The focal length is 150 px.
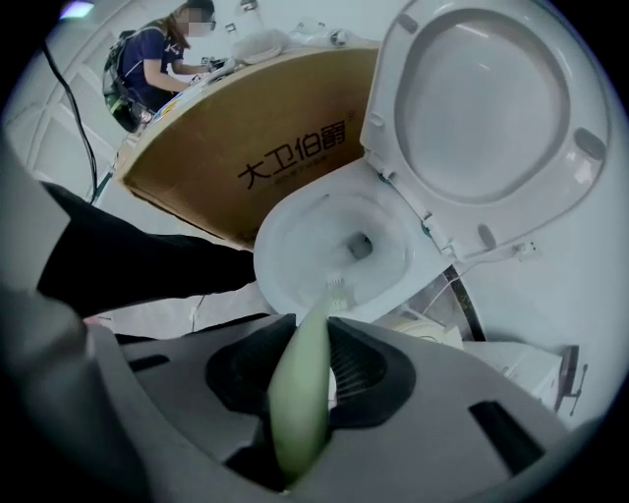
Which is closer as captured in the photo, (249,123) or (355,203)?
(249,123)

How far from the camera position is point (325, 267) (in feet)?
1.537

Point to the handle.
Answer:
(299, 393)

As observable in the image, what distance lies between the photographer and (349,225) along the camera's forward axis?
0.493 metres

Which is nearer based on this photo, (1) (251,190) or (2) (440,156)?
(2) (440,156)

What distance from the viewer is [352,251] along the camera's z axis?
1.797ft

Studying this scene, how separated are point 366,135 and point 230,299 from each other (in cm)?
91.8

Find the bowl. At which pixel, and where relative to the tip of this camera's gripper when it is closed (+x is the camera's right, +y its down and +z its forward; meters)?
[271, 255], offset (-0.098, -0.031, 0.256)

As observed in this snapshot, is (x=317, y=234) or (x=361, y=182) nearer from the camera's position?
(x=361, y=182)

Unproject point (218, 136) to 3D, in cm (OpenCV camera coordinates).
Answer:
(-20.7, -24.2, 24.7)

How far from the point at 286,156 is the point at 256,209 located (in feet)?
0.701

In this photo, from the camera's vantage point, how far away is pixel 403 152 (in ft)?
0.801

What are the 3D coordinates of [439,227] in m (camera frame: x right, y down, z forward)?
(0.257, -0.040, 0.250)

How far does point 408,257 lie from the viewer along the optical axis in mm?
311

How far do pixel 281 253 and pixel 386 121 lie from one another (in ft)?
1.291

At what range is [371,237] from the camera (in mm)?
475

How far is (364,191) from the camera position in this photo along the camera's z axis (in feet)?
1.234

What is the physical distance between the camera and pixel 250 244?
2.141ft

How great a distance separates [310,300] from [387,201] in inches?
12.34
